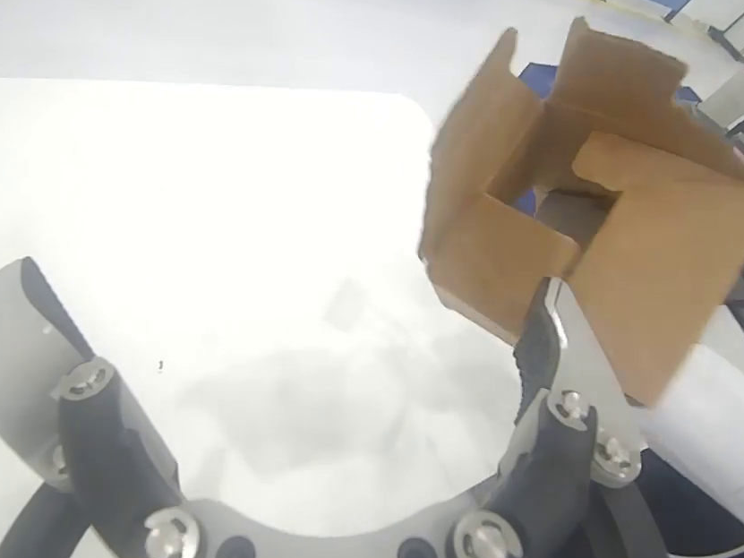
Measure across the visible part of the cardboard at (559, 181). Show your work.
True span ~ 10.1 cm
Edge pixels: (447, 115), (733, 283)
Apparent span = sqrt((733 - 447)**2 + (283 - 115)**2) = 332 px
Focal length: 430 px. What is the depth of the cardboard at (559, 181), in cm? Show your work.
Distance from the camera = focal length * true span / apparent span = 430 * 10.1 / 332 = 13.1 cm
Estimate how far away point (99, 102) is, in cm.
52.6
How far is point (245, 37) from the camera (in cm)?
189.3
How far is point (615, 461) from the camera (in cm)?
7.7
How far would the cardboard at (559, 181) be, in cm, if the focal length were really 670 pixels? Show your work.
Distance from the camera = focal length * true span / apparent span = 670 * 10.1 / 332 = 20.4 cm
